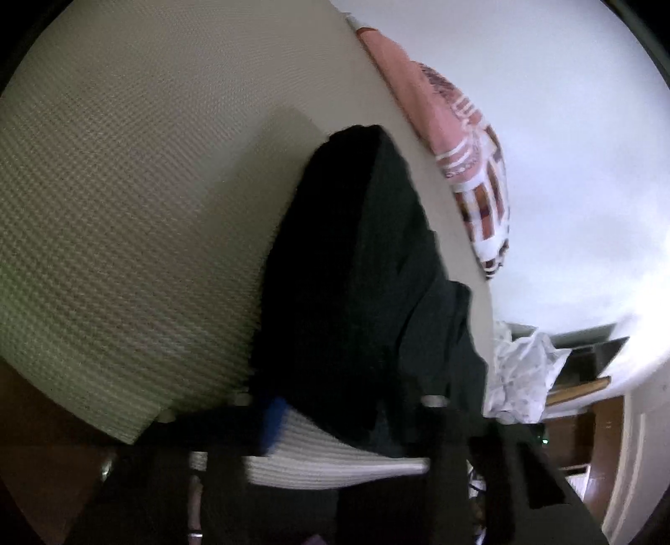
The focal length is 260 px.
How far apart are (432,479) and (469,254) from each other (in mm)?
594

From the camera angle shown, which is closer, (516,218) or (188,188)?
(188,188)

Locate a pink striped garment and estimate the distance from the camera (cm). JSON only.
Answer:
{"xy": [460, 138], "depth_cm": 37.0}

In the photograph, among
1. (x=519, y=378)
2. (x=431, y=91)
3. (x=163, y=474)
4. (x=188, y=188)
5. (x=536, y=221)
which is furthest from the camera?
(x=519, y=378)

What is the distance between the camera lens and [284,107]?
14.2 cm

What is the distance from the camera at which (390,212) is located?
0.455 ft

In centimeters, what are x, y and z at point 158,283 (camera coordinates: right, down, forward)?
(-6.6, 0.0, 7.9)

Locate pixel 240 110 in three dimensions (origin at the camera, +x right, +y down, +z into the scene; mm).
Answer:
(-54, -98, 115)

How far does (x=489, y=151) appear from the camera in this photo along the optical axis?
18.45 inches

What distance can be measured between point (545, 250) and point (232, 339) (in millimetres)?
1012

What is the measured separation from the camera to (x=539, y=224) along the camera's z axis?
2.068 feet

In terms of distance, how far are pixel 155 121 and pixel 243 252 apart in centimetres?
7.8

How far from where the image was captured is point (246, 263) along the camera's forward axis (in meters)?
0.11

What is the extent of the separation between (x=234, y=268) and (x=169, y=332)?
4.0 cm

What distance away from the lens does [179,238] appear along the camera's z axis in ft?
0.29

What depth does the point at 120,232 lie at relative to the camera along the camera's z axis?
0.224 feet

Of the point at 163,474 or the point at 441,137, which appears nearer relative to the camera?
the point at 163,474

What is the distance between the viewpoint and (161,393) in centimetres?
7.3
